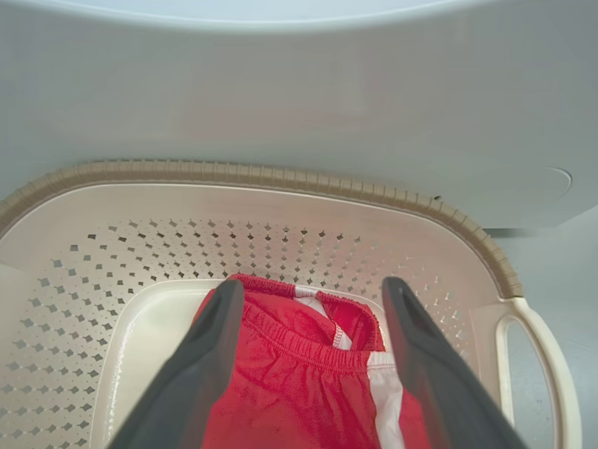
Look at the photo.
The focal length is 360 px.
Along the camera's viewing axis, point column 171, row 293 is 27.7 cm out.
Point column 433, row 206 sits 17.6 cm from the camera.
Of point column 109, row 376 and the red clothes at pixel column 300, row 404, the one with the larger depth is point column 109, row 376.
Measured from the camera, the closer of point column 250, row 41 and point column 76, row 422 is point column 250, row 41.
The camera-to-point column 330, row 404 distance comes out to 22.3 cm.
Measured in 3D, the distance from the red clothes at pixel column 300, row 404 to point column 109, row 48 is 21.0 cm.
